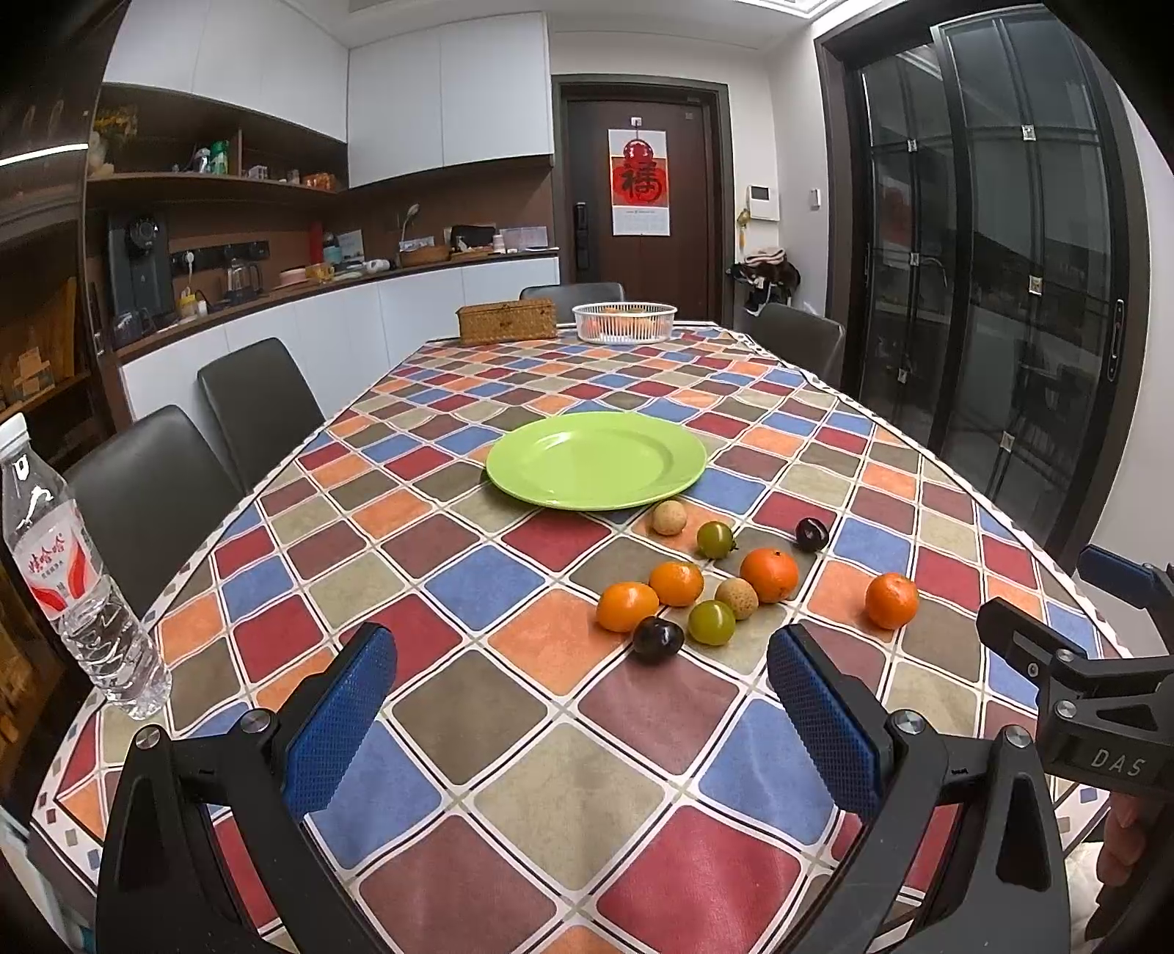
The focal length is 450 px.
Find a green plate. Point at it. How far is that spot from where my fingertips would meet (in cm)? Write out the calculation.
Where the fingertips would meet: at (581, 616), depth ≈ 13.1 cm
Green plate: at (596, 459), depth ≈ 46.7 cm
Ahead = object depth − fingertip depth = 46.7 − 13.1 = 33.6 cm
Right of the fingertips ≈ 1.5 cm
Down from the fingertips ≈ -7.5 cm
Straight-line distance = √(ahead² + right² + down²) = √(33.6² + 1.5² + (-7.5)²) = 34.5 cm
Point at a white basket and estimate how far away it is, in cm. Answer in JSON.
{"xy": [624, 323], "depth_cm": 96.5}
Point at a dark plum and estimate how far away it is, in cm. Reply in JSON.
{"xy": [813, 534], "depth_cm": 31.6}
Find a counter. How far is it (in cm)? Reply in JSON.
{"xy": [422, 297], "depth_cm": 192.2}
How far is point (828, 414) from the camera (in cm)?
58.9
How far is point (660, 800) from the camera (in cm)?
17.3
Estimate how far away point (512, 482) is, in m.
0.41
